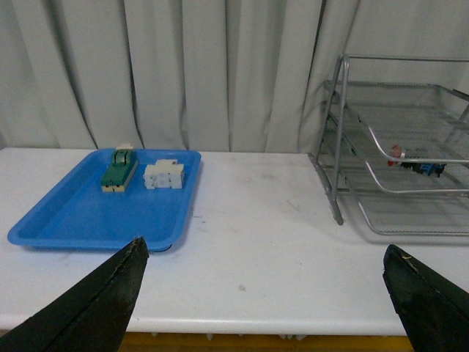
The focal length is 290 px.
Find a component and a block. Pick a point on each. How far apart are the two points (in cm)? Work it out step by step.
Component: at (163, 176), depth ≈ 58.7 cm
Block: at (120, 169), depth ≈ 61.1 cm
Difference across the image ≈ 9.8 cm
Depth difference = 61.1 − 58.7 = 2.4 cm
Distance = √(difference across the image² + depth difference²) = √(9.8² + 2.4²) = 10.1 cm
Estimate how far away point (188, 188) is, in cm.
55.9
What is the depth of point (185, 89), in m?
0.654
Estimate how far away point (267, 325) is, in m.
0.359
